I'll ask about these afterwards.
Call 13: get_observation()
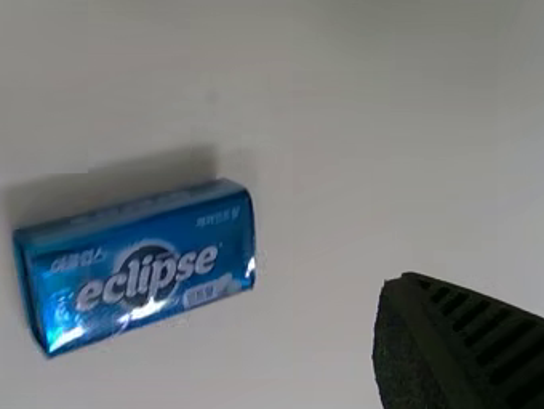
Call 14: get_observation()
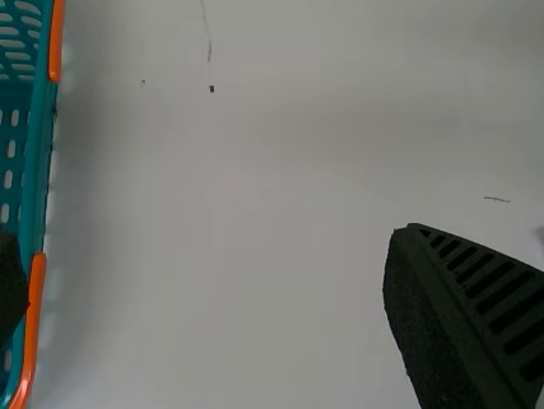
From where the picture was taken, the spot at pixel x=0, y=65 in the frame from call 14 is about 48 cm away.
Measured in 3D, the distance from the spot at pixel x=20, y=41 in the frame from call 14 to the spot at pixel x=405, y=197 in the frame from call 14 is 38 cm.
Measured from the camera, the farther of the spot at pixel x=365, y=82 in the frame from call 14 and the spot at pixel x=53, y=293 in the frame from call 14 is the spot at pixel x=365, y=82 in the frame from call 14.
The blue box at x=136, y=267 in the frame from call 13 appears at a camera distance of 17 cm.
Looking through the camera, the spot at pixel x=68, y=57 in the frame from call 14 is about 41 cm away.
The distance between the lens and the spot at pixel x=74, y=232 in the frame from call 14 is 37 cm.
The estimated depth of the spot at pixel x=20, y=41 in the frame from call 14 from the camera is 45 cm.
